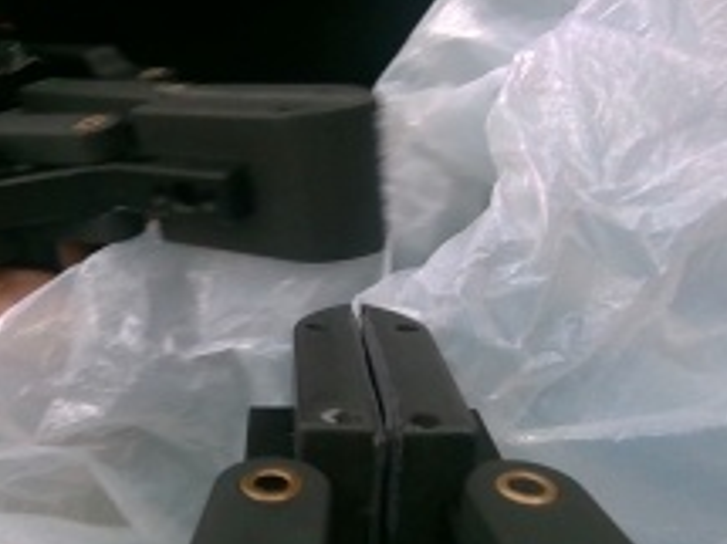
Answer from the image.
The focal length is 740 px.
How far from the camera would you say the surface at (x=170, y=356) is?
11.1 cm.
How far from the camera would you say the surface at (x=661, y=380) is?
13.7 cm.
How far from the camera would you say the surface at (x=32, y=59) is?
16.5 cm.
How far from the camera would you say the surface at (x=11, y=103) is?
16.3 cm.
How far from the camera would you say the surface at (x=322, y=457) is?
7.5 cm.
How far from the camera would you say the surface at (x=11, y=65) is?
16.4 cm.
